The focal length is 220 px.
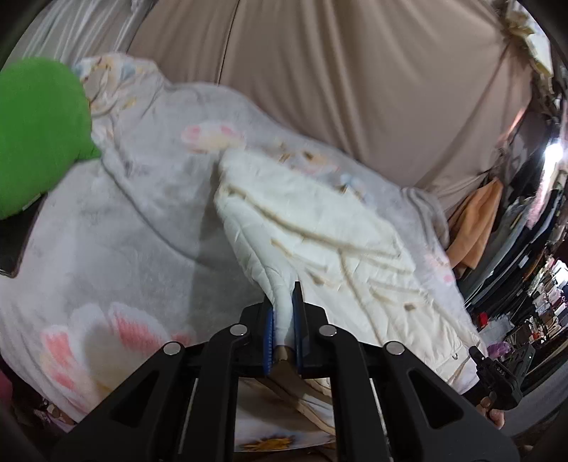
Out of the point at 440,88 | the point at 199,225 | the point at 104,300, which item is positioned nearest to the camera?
the point at 104,300

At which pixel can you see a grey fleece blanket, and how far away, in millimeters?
(117, 227), 246 millimeters

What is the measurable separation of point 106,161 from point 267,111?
0.599 meters

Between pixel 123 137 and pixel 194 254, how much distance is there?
1.175 ft

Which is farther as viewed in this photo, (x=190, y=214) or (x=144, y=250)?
(x=190, y=214)

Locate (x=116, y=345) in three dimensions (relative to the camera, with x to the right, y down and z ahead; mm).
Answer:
(-174, 119, 155)

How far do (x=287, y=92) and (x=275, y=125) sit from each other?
13.6 centimetres

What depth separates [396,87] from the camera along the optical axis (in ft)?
1.883

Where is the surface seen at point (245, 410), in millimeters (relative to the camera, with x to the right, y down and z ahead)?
(-39, 187, 168)

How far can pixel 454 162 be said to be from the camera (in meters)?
0.749

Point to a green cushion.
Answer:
(36, 132)

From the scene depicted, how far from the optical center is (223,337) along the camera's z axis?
0.070 metres

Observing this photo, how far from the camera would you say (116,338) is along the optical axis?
0.160 m

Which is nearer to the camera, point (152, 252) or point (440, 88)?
point (152, 252)

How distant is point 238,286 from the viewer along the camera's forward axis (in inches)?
11.42

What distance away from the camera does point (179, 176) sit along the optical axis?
0.385 metres

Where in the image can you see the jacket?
(320, 227)

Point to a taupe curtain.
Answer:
(355,89)

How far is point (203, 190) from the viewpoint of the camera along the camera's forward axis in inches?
15.36

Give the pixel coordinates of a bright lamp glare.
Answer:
(552, 151)

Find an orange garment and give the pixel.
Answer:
(476, 227)

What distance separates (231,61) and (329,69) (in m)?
0.336

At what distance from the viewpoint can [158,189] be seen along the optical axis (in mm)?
332
